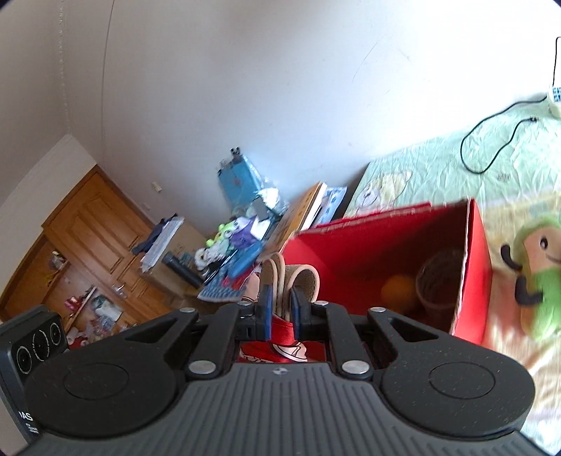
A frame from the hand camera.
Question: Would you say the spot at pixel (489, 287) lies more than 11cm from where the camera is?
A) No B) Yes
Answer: B

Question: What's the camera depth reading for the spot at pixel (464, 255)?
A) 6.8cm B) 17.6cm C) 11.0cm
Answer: B

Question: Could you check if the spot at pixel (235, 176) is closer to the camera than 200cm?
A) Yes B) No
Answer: A

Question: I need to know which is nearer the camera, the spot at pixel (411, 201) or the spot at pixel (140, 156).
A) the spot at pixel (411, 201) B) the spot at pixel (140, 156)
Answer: A

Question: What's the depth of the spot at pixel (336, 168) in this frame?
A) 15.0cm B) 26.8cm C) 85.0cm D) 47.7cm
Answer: C

